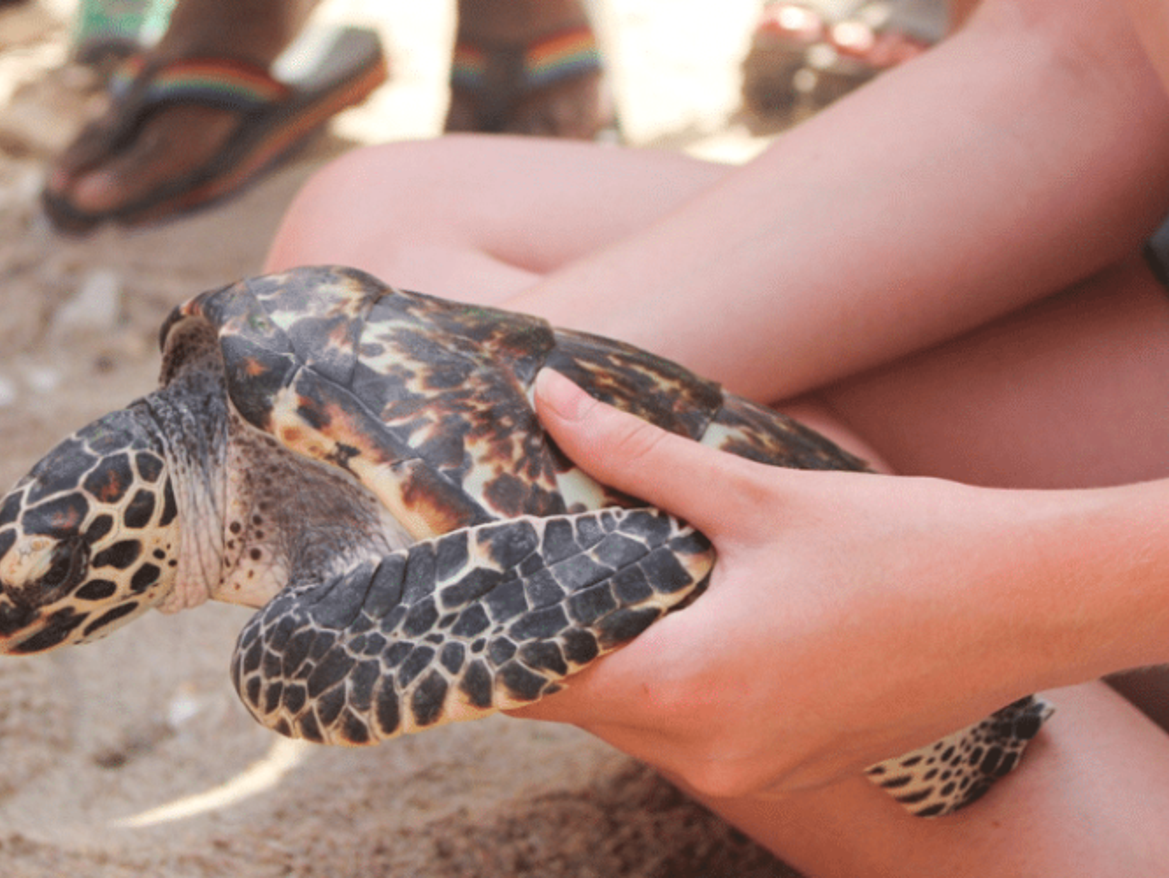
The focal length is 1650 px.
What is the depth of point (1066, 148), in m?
0.568
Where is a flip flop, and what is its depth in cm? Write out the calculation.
Location: (257, 127)
Opposite edges: (50, 215), (380, 46)
Apparent size = sqrt((380 - 50)^2 + (215 - 46)^2) = 371 px
Physical size: about 25.7 cm
Distance from the camera = focal length * physical size / apparent size = 1650 * 25.7 / 371 = 114.3 cm
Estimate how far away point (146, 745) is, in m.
0.657
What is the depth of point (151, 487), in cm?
47.8
